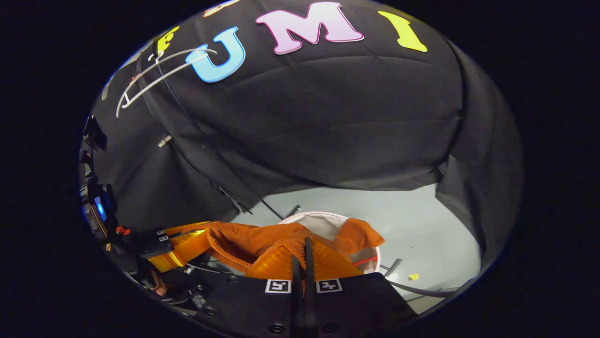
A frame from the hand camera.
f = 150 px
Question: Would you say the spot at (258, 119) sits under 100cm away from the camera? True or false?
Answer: True.

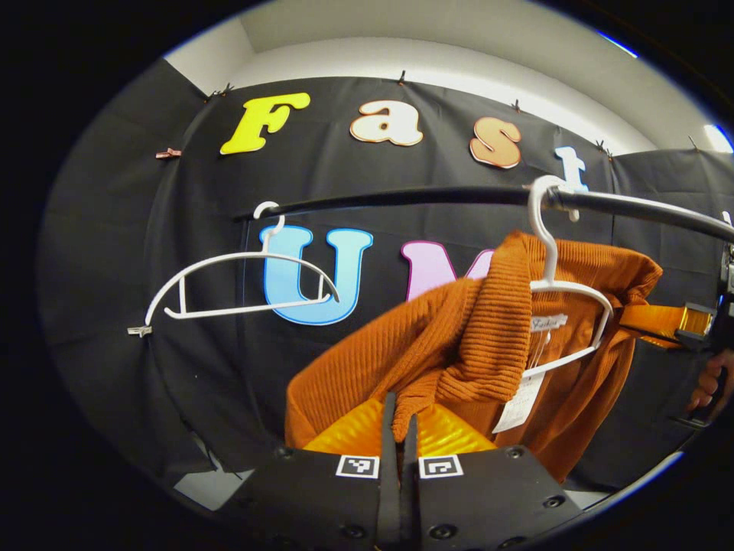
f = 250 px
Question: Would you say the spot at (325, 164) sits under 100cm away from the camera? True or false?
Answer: True.

